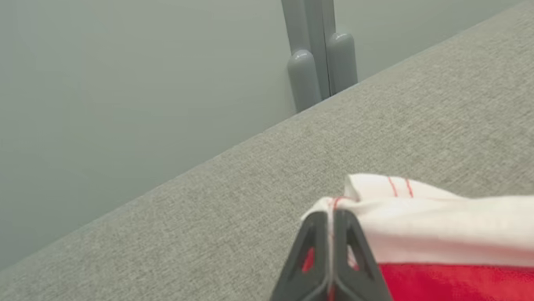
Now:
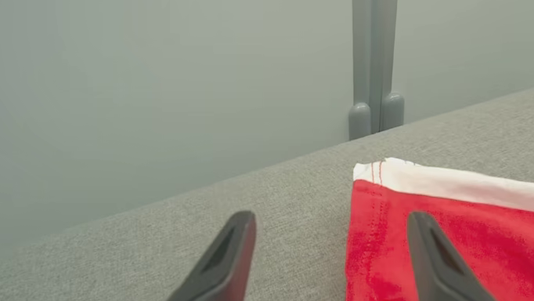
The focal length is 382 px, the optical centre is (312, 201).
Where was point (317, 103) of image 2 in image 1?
[245, 58]
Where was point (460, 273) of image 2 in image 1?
on the gripper
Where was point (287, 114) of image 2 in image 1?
[208, 80]
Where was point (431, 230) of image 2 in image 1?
moved
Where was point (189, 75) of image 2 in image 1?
[53, 48]
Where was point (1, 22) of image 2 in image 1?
out of view
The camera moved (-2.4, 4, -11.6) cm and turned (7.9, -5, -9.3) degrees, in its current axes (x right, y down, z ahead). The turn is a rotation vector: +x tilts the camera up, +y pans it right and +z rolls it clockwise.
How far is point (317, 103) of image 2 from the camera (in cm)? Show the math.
Same point in image 1: (245, 58)
Lens distortion: small
With the camera's turn undone = (245, 58) rotated by (-7.9, 5, 9.3) degrees = (299, 110)
Parallax in x = 299 - 317 = -18 px
Pixels from centre = 299 - 312 = -13 px
Depth = (focal length * move right - pixels from centre * move ahead) / parallax = (382 * (-2.4) - (-13) * (-11.6)) / (-18) = (-916.8 - 150.8) / (-18) = -1067.6 / (-18) = 59.3 cm
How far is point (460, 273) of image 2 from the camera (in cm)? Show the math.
Same point in image 1: it moves with the camera, so can't triangulate
Depth ≈ 8.1 cm
